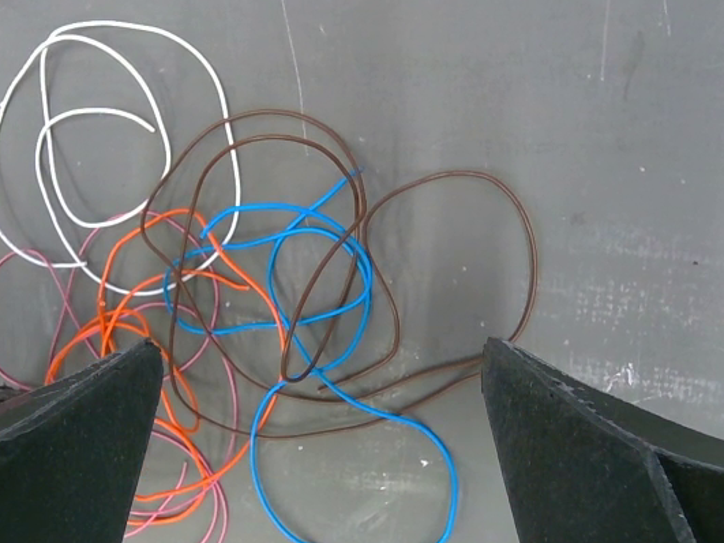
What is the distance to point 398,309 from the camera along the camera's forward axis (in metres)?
0.228

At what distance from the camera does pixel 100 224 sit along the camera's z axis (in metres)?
0.252

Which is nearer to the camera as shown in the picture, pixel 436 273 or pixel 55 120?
pixel 436 273

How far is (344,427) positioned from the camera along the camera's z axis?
0.233m

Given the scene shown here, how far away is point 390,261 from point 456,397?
0.206 ft

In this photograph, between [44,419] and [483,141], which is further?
[483,141]

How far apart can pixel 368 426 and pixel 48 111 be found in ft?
0.740

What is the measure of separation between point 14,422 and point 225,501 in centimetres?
18.1

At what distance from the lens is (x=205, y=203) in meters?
0.247

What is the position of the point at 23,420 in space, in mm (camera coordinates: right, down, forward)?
(-56, 25, 84)

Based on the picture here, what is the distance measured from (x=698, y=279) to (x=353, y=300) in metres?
0.132

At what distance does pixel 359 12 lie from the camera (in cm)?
23.1

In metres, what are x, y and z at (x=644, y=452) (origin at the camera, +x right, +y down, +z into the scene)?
(0.039, 0.025, 0.075)

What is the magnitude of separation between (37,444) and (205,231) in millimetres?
169

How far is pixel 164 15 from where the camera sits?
252mm

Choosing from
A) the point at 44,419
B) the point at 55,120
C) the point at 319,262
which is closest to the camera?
the point at 44,419

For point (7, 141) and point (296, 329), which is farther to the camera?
point (7, 141)

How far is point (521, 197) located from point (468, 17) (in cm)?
7.8

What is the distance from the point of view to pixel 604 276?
21.1 cm

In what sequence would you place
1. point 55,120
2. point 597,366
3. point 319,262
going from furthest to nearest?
point 55,120 > point 319,262 > point 597,366

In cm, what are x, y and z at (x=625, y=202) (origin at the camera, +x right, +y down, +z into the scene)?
(10.1, -2.6, 20.9)

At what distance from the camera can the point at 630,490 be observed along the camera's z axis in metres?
0.077

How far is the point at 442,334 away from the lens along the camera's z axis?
22.4 cm
